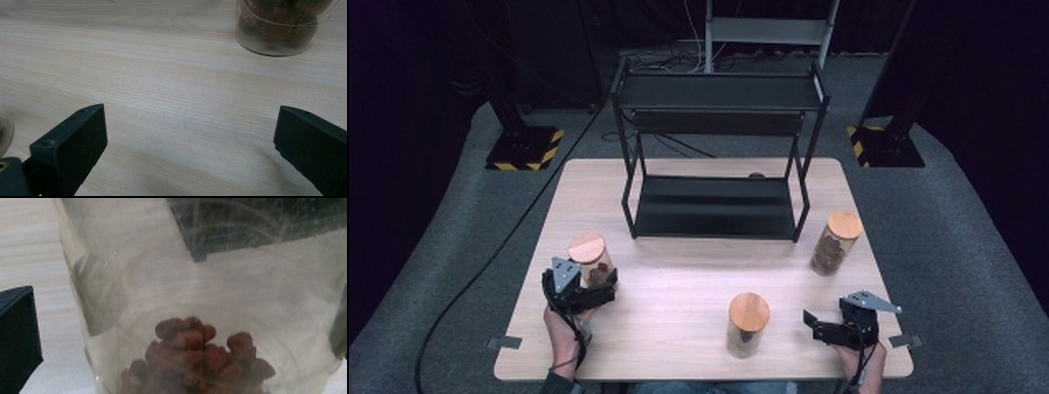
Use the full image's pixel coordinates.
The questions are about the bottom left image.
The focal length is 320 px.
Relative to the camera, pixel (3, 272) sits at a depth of 23cm.
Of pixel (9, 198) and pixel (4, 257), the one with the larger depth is pixel (9, 198).
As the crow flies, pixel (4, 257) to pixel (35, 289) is 5cm.
